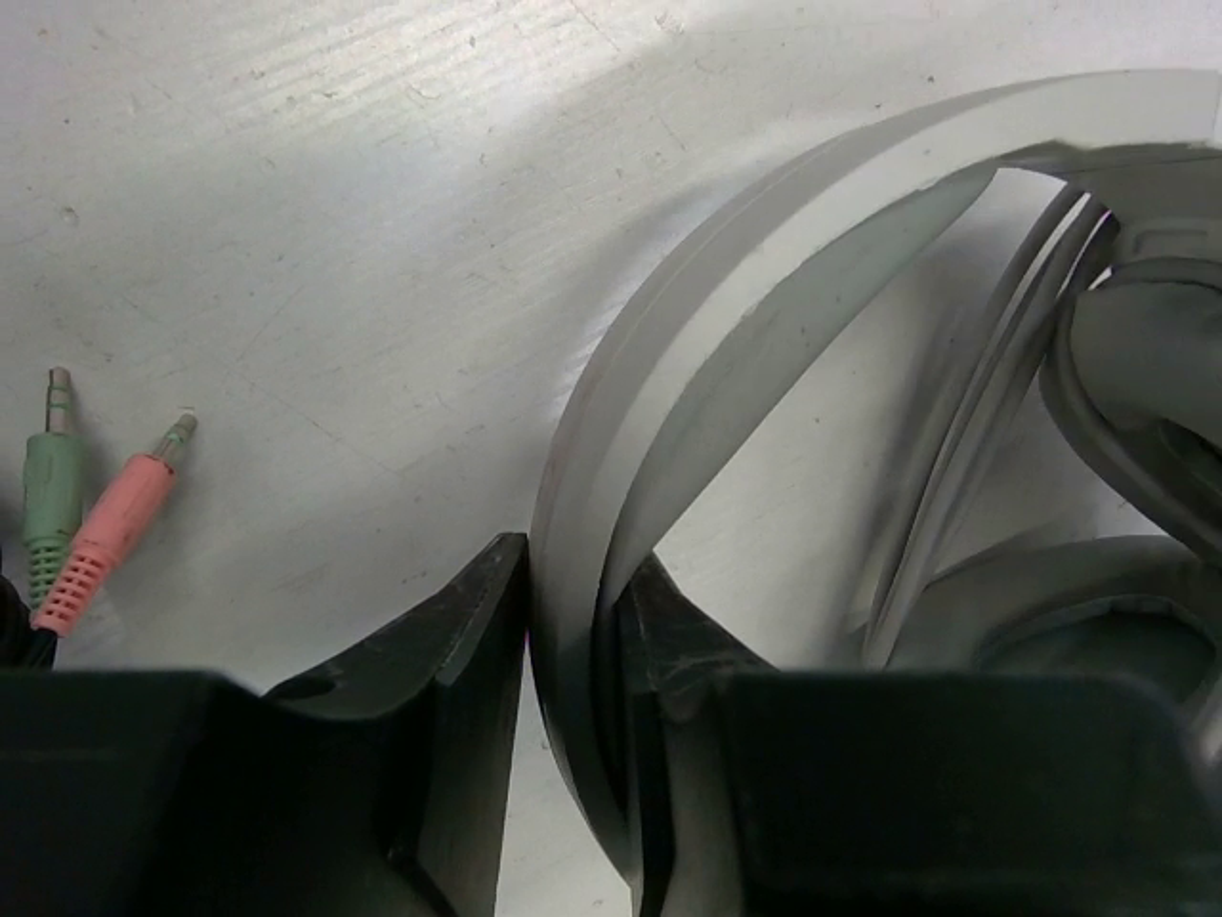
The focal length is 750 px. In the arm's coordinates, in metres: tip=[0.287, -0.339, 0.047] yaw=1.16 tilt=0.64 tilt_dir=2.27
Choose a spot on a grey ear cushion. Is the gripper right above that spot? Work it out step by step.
Grey ear cushion: pixel (1138, 342)
Going straight down, the gripper lands at: (537, 502)
Error right in the image ≈ 0.089 m
Error up in the image ≈ 0.042 m
Image right, in the arm's axes = (cos(yaw), sin(yaw)) = (cos(1.16), sin(1.16)) = (0.399, 0.917)
Image up, in the arm's axes = (-sin(yaw), cos(yaw)) = (-0.917, 0.399)
Move = error right × image right + error up × image up = 0.089 × (0.399, 0.917) + 0.042 × (-0.917, 0.399) = (-0.003, 0.098) m
Goal = tip + move = (0.287, -0.339) + (-0.003, 0.098) = (0.284, -0.241) m
Length of the move = √((-0.003)² + 0.098²) = 0.098 m
Lined up (within 0.02 m)? 0.098 ≥ 0.02, so no
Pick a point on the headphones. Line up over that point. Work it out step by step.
Headphones: pixel (1104, 304)
Going straight down, the gripper lands at: (537, 502)
Error right in the image ≈ 0.089 m
Error up in the image ≈ 0.048 m
Image right, in the arm's axes = (cos(yaw), sin(yaw)) = (cos(1.16), sin(1.16)) = (0.399, 0.917)
Image up, in the arm's axes = (-sin(yaw), cos(yaw)) = (-0.917, 0.399)
Move = error right × image right + error up × image up = 0.089 × (0.399, 0.917) + 0.048 × (-0.917, 0.399) = (-0.009, 0.101) m
Goal = tip + move = (0.287, -0.339) + (-0.009, 0.101) = (0.278, -0.238) m
Length of the move = √((-0.009)² + 0.101²) = 0.101 m
Already lined up (within 0.02 m)? 0.101 ≥ 0.02, so no
